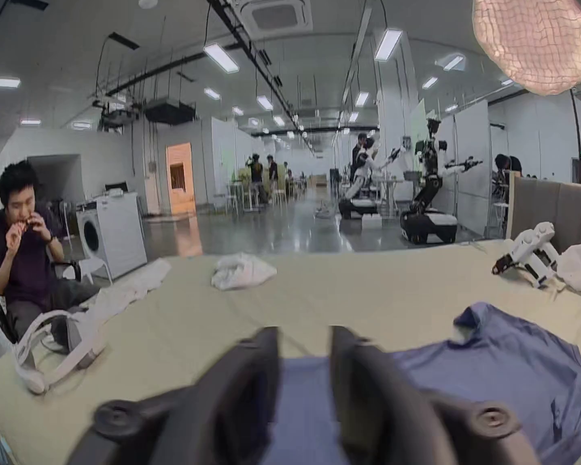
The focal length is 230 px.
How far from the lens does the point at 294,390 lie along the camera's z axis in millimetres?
337

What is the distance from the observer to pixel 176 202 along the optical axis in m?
6.783

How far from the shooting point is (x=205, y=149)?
648.1 centimetres

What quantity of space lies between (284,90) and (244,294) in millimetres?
7933

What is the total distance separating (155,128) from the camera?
6.377m

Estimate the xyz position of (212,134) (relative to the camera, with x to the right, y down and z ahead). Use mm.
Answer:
(-2397, -2949, 6340)

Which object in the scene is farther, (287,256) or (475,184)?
(475,184)

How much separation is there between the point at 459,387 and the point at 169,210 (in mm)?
7786

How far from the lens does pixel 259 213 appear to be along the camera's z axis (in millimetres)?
5416

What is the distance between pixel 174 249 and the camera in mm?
3202

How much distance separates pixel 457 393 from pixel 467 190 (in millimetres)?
3382

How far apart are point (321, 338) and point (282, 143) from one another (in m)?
7.233

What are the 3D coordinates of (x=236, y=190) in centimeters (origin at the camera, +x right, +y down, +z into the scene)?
(-156.0, -120.5, 642.1)

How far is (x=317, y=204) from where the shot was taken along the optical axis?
5777 mm

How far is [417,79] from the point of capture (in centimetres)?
522.0

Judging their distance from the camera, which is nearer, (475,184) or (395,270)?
(395,270)

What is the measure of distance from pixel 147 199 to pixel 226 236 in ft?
14.806

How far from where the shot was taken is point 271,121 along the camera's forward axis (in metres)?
7.087

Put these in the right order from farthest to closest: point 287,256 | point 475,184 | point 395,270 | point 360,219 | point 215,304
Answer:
point 360,219 → point 475,184 → point 287,256 → point 395,270 → point 215,304

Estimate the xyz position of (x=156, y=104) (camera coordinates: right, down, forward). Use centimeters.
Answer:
(-379.6, -354.3, 508.9)

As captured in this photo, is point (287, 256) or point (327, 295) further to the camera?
point (287, 256)

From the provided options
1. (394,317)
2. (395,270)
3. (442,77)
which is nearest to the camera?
(394,317)

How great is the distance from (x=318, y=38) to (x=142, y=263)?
6642mm
